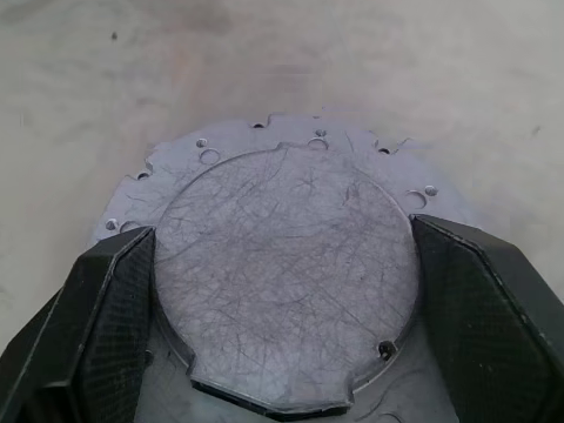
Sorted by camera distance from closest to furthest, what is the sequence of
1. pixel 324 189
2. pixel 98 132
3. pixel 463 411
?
pixel 463 411, pixel 324 189, pixel 98 132

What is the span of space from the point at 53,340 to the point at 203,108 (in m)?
0.136

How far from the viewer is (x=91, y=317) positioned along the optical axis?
63 mm

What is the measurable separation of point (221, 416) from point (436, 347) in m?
0.041

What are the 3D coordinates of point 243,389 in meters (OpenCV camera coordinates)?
(-0.007, 0.031, 0.080)

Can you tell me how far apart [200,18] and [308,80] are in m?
0.064

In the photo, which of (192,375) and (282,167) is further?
(282,167)

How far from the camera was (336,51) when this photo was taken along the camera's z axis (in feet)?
0.680

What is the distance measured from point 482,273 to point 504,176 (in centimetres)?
11.1

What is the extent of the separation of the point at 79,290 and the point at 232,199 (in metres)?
0.045

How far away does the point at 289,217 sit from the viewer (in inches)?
4.04

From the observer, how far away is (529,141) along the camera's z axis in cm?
18.2

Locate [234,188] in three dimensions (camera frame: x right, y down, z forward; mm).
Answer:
(-11, -5, 107)

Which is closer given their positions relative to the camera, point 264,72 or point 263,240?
point 263,240

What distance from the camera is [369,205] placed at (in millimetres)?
106

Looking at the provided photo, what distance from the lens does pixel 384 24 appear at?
22.0 cm

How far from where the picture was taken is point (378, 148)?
12.2 centimetres

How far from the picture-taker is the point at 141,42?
202mm

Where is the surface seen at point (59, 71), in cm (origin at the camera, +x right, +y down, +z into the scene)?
(-9.4, -6.0, 18.9)

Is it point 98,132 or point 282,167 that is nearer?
point 282,167

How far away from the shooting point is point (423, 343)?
0.298ft

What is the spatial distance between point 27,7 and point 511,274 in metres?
0.237

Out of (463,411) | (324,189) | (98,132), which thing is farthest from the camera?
(98,132)
